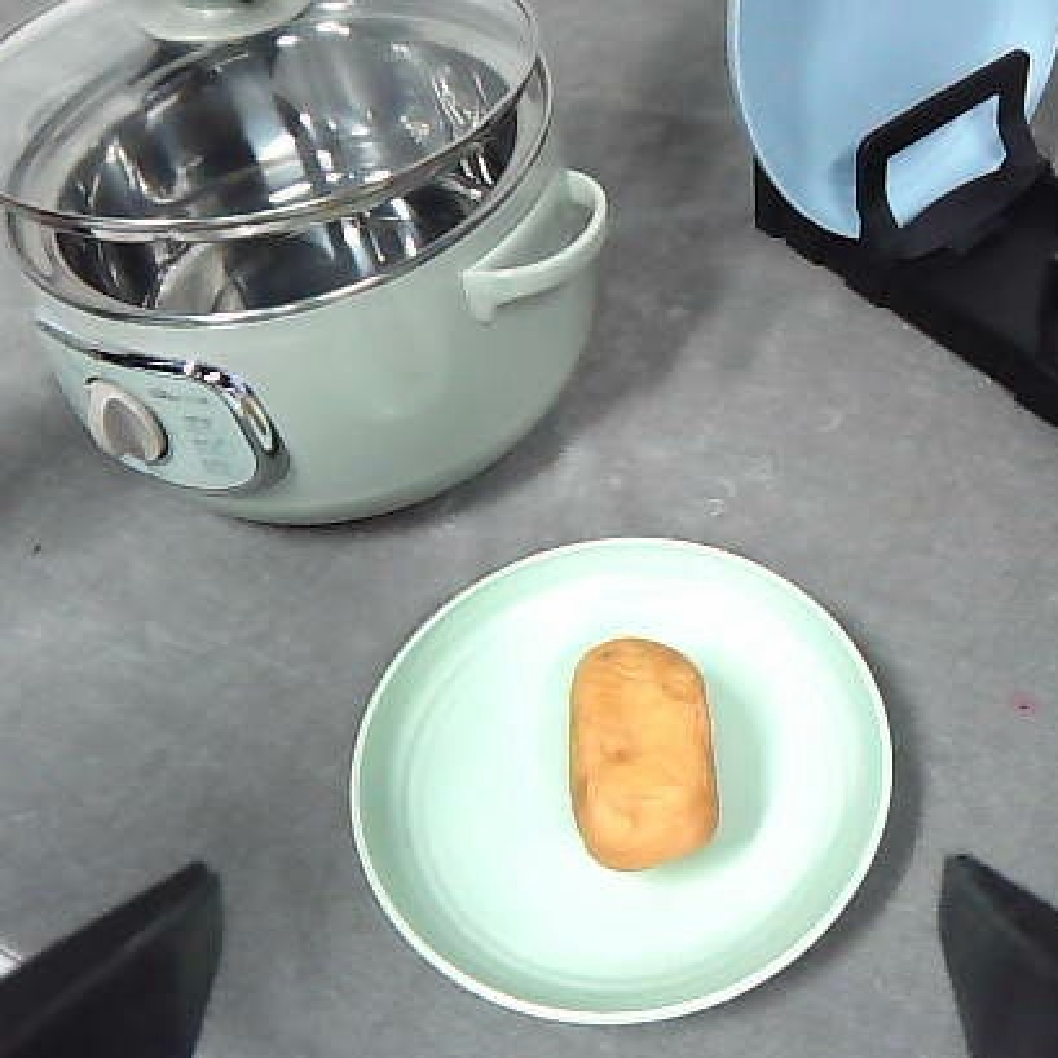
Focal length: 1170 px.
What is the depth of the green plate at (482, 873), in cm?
42.6
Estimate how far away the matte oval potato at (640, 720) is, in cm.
43.4
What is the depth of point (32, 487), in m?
0.588
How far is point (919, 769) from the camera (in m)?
0.439
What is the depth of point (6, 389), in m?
0.636
